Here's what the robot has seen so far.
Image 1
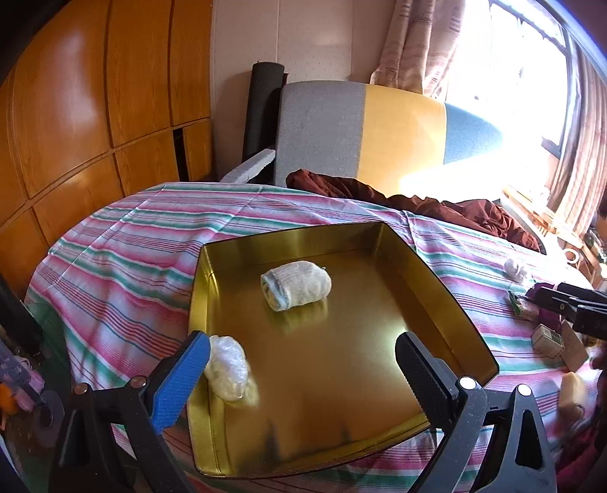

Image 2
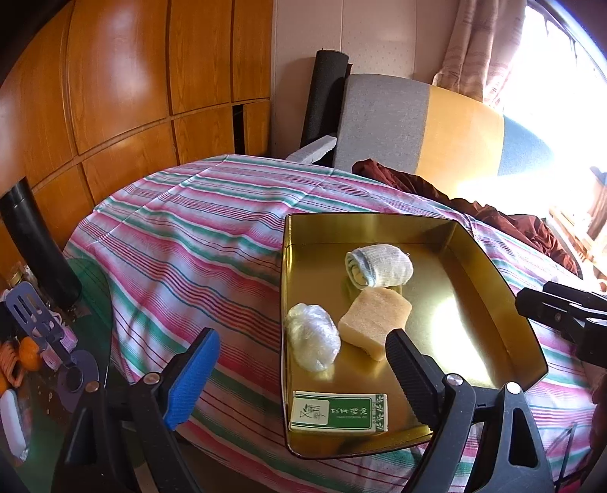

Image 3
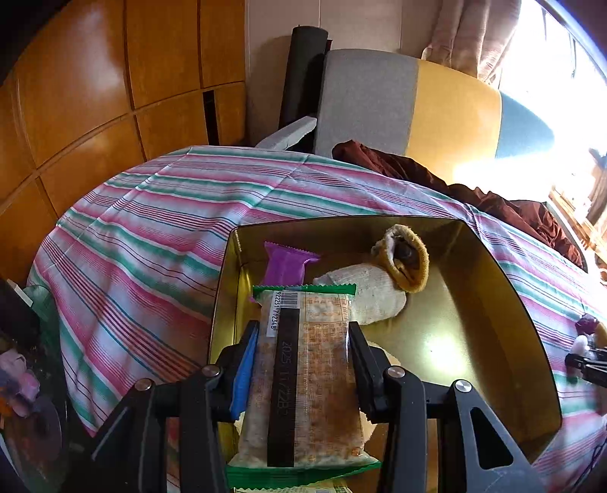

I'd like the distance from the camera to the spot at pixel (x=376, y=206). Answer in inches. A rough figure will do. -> 13 inches
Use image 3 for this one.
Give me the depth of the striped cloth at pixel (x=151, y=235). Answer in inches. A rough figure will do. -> 12 inches
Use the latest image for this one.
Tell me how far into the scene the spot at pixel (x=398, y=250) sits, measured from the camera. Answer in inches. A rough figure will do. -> 8 inches
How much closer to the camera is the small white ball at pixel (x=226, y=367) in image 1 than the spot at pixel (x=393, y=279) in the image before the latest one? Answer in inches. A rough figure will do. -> 3 inches
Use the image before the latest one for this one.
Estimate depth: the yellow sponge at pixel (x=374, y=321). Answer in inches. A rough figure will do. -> 8 inches
